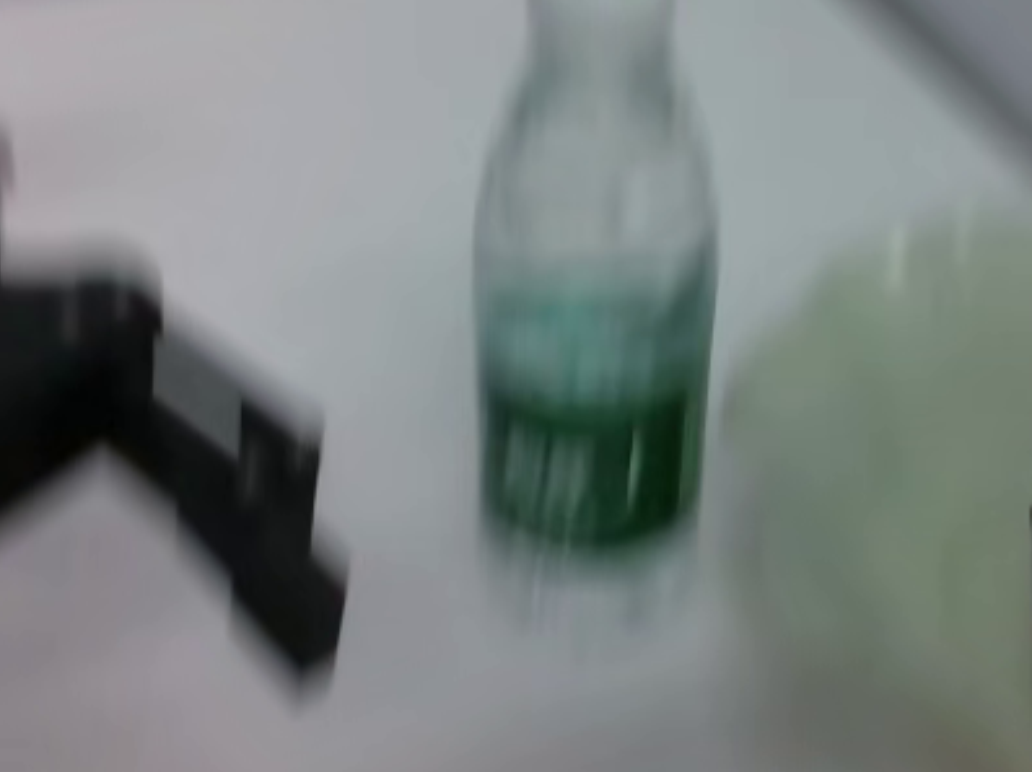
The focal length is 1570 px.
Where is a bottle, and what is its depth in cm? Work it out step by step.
Pixel: (597, 278)
Opposite edges: (475, 255), (716, 255)
Span in the image = 716 − 475 = 241 px
Actual span ≈ 5.7 cm
Depth = focal length × actual span ÷ span in the image = 1570 × 5.7 ÷ 241 = 37.1 cm
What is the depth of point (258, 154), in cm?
57.7
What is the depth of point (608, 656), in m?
0.402
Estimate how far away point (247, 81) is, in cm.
61.9
